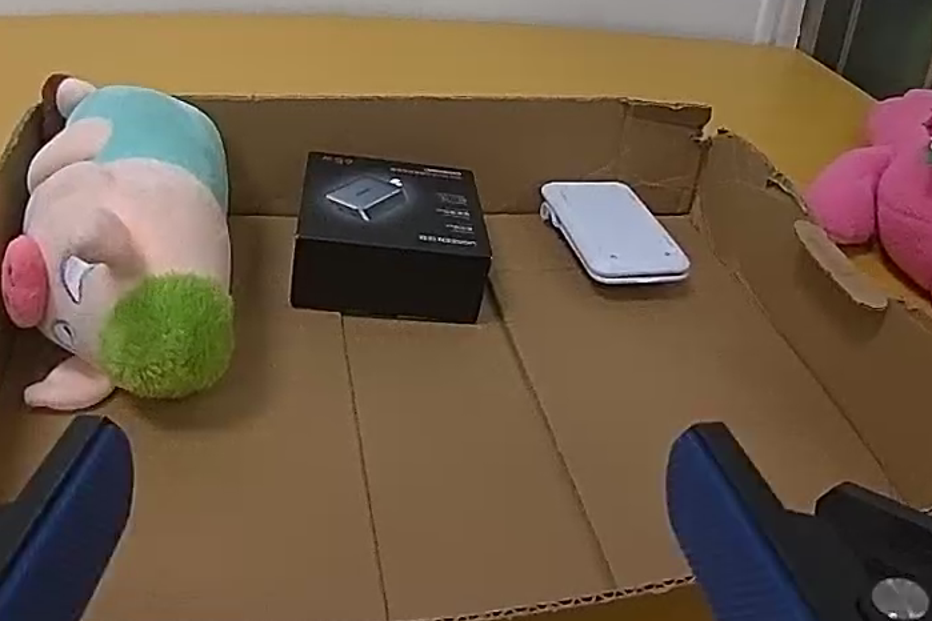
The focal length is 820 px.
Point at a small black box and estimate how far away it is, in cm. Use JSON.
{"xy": [388, 236], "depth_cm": 41.5}
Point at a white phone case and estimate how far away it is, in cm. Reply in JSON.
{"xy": [603, 219], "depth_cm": 48.9}
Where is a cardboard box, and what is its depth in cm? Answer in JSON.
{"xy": [395, 525], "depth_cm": 30.8}
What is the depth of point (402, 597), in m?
0.276
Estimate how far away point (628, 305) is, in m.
0.454
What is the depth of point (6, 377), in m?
0.345
